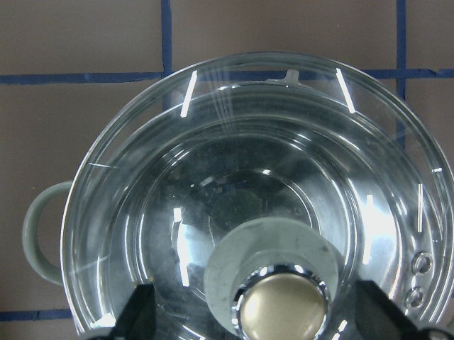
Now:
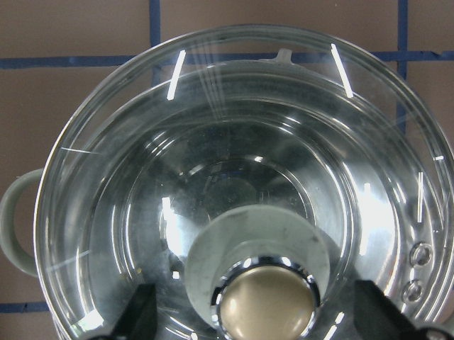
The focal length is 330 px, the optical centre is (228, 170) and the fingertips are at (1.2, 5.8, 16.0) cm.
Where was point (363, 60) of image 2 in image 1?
[367, 84]
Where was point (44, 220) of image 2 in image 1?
[70, 230]
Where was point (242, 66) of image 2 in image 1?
[253, 88]
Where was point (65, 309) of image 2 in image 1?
[85, 310]
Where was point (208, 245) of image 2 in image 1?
[226, 254]
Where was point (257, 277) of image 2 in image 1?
[274, 284]
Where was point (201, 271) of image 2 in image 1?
[219, 279]
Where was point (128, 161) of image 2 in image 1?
[146, 174]
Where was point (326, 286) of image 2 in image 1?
[335, 292]
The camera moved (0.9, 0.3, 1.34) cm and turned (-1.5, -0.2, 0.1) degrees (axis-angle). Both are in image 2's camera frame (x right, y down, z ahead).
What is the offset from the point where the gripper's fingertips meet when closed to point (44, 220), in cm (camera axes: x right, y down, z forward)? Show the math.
In image 1: (70, 230)
Lens distortion: small
Corrected for the turn = (70, 230) rotated by (1.5, 0.2, -0.1) degrees = (72, 221)
Parallax in x = 72 - 44 = 28 px
Pixels from centre = 72 - 228 = -156 px
Depth = (focal length * move right - pixels from centre * move ahead) / parallax = (330 * 0.9 - (-156) * 1.34) / 28 = (297 - (-209.04)) / 28 = 506.04 / 28 = 18.1 cm
Right of the camera = (x - centre x) * depth / focal length = (44 - 228) * 18.1 / 330 = -10.1 cm
Down from the camera = (y - centre y) * depth / focal length = (220 - 170) * 18.1 / 330 = 2.7 cm
Offset = (right, down, depth) - fingertips = (-10.1, 2.7, 18.1) - (1.2, 5.8, 16.0) = (-11.3, -3.1, 2.1) cm
Between the fingers? no
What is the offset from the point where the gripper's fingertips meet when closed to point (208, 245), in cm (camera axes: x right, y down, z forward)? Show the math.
In image 1: (226, 254)
Lens distortion: small
Corrected for the turn = (226, 254) rotated by (1.5, 0.2, -0.1) degrees = (227, 245)
Parallax in x = 227 - 208 = 19 px
Pixels from centre = 227 - 228 = -1 px
Depth = (focal length * move right - pixels from centre * move ahead) / parallax = (330 * 0.9 - (-1) * 1.34) / 19 = (297 - (-1.34)) / 19 = 298.34 / 19 = 15.7 cm
Right of the camera = (x - centre x) * depth / focal length = (208 - 228) * 15.7 / 330 = -1.0 cm
Down from the camera = (y - centre y) * depth / focal length = (245 - 170) * 15.7 / 330 = 3.6 cm
Offset = (right, down, depth) - fingertips = (-1.0, 3.6, 15.7) - (1.2, 5.8, 16.0) = (-2.2, -2.2, -0.3) cm
Between the fingers? no
